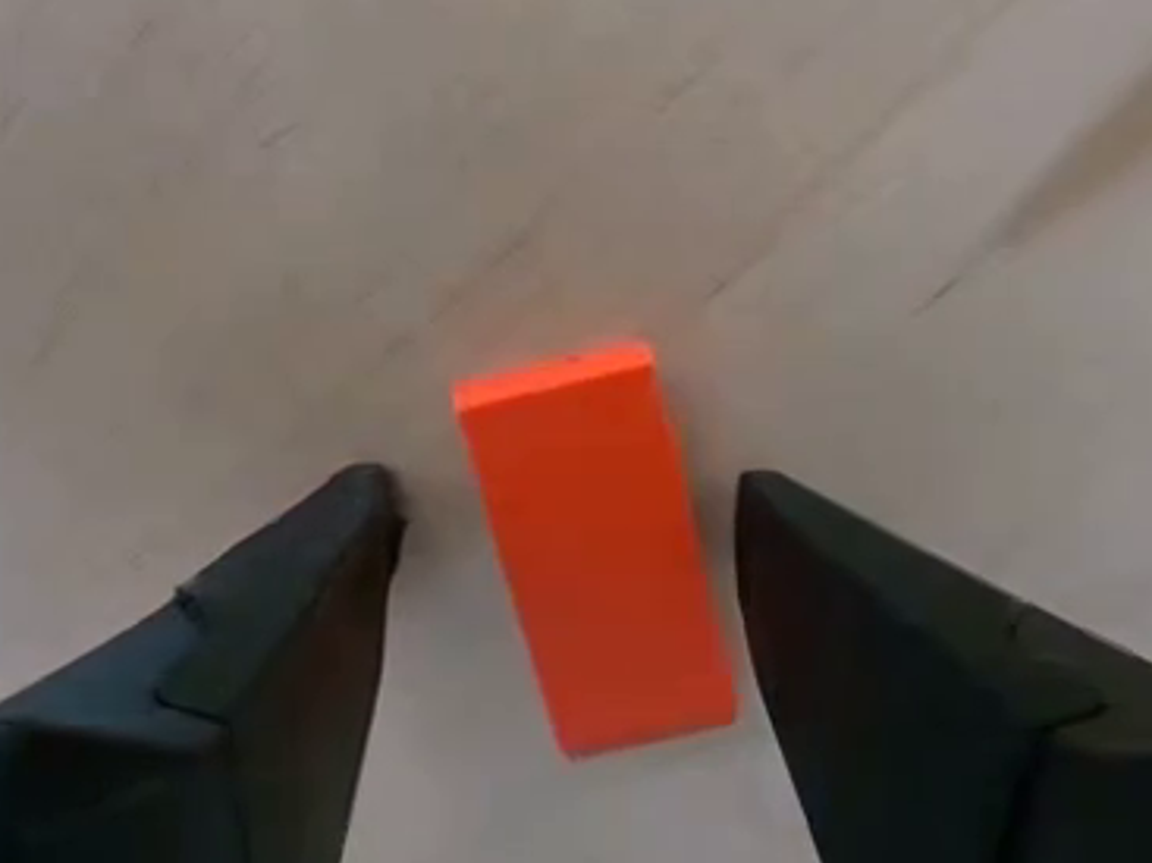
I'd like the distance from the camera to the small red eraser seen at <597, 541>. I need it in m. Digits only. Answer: 0.096
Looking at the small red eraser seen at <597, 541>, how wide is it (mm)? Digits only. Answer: 19
